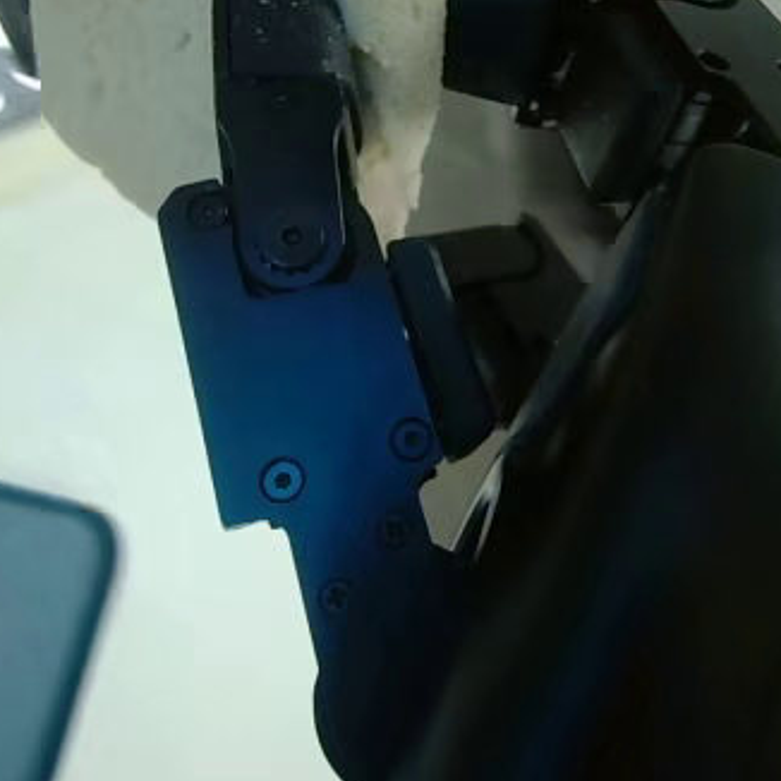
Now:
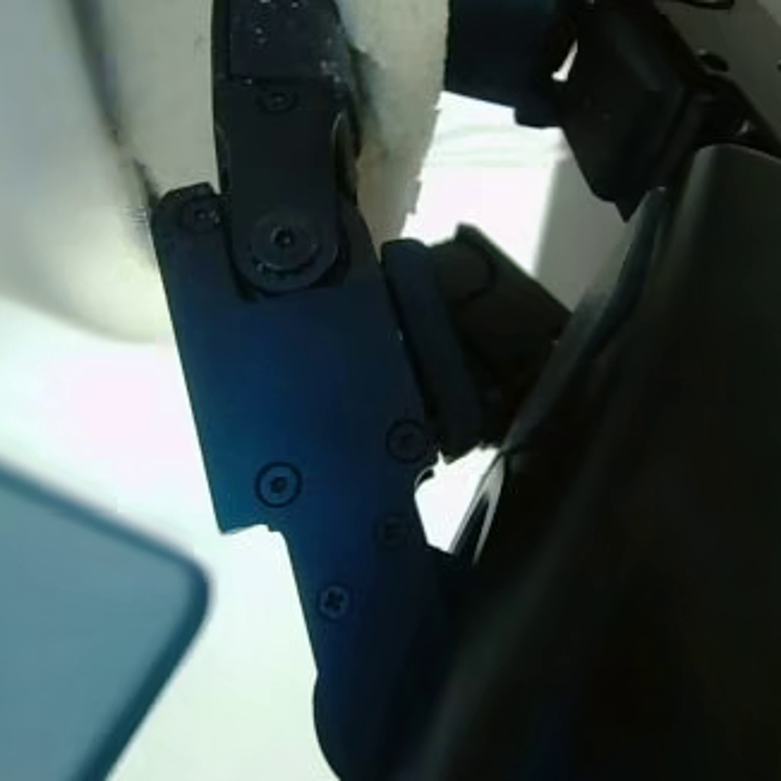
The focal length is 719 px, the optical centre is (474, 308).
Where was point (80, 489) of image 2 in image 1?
out of view
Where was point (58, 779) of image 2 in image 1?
[22, 746]
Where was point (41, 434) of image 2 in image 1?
out of view
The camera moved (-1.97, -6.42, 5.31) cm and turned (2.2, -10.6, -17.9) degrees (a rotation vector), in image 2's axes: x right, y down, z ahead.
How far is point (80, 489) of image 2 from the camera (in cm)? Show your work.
Match in image 1: out of view, so can't triangulate
Estimated depth ~ 33.5 cm
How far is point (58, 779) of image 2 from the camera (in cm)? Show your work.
Match in image 1: (22, 746)
Lens distortion: small
Without the rotation = (22, 746) rotated by (-2.2, 10.6, 17.9) degrees = (79, 607)
Shift in y = 607 - 779 = -172 px
Pixels from centre = 607 - 308 = 299 px
Depth = (focal length * move down - pixels from centre * move ahead) / shift = (719 * (-6.42) - 299 * 5.31) / (-172) = (-4615.98 - 1587.69) / (-172) = -6203.67 / (-172) = 36.1 cm
